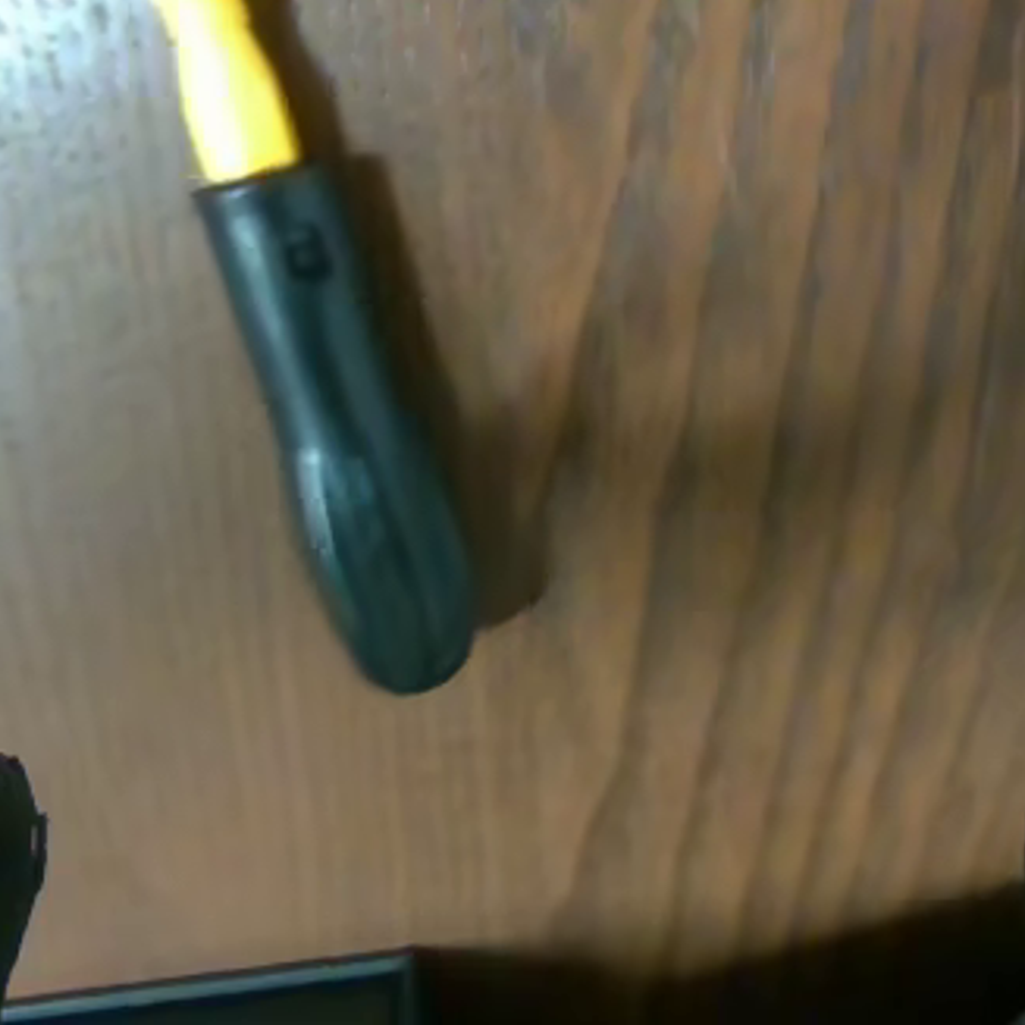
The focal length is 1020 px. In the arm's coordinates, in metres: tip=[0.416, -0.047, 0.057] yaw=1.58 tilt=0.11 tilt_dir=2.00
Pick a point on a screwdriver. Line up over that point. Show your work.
Screwdriver: pixel (374, 506)
Where the gripper would land: (488, 504)
Offset right in the picture ≈ -0.016 m
Offset up in the picture ≈ 0.008 m
Picture right, in the arm's axes = (cos(yaw), sin(yaw)) = (cos(1.58), sin(1.58)) = (-0.009, 1.000)
Picture up, in the arm's axes = (-sin(yaw), cos(yaw)) = (-1.000, -0.009)
Move = offset right × picture right + offset up × picture up = -0.016 × (-0.009, 1.000) + 0.008 × (-1.000, -0.009) = (-0.008, -0.016) m
New position = tip + move = (0.416, -0.047) + (-0.008, -0.016) = (0.408, -0.063) m
Length of the move = √((-0.008)² + (-0.016)²) = 0.018 m
Lined up before moving (within 0.02 m)? 0.018 < 0.02, so yes
